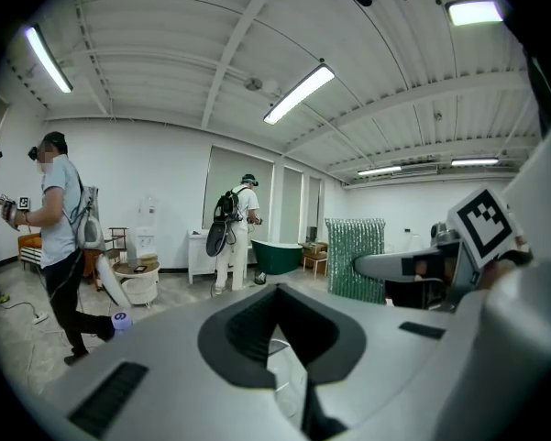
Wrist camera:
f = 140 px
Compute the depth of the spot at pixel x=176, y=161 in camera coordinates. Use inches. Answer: 80.8 inches.
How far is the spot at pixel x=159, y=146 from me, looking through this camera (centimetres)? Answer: 184.2 centimetres.
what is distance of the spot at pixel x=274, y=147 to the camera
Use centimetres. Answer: 301.5 centimetres.
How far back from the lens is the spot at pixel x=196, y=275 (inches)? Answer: 85.2 inches.
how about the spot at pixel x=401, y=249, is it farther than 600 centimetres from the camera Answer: No.
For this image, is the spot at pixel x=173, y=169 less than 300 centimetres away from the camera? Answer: Yes.
